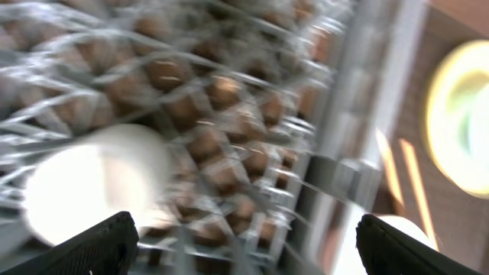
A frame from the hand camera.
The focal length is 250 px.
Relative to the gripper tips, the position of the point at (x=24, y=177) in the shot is higher.
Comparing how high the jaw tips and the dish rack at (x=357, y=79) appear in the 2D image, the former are lower.
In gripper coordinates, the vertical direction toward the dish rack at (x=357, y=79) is up.
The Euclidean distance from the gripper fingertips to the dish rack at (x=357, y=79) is 17.5cm.
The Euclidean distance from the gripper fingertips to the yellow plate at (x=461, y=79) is 35.7cm.
